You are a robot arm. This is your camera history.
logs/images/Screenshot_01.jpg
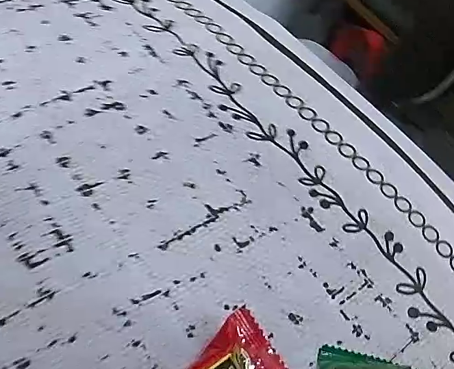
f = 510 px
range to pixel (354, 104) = 31.2 cm.
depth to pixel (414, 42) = 60.7 cm.
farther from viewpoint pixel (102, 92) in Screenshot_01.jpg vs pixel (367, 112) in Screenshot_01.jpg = Pixel (367, 112) in Screenshot_01.jpg.
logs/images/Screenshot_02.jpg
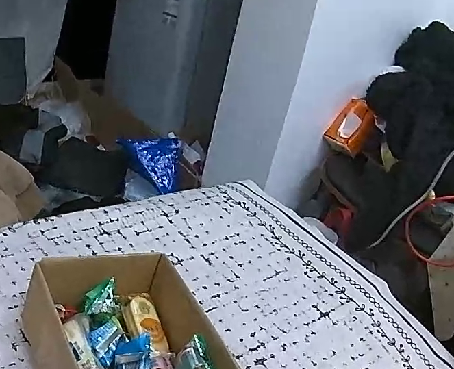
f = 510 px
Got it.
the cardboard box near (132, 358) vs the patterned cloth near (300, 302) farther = The patterned cloth.
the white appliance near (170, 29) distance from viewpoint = 166.4 cm.
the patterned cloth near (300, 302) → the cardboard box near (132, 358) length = 30.4 cm.
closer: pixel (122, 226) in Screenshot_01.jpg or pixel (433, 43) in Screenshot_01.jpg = Pixel (122, 226) in Screenshot_01.jpg.
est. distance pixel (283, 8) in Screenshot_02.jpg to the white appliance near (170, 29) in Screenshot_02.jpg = 58.0 cm.
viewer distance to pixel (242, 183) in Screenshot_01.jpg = 25.1 cm.
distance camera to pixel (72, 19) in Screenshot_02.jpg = 214.8 cm.
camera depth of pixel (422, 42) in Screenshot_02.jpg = 133.4 cm.
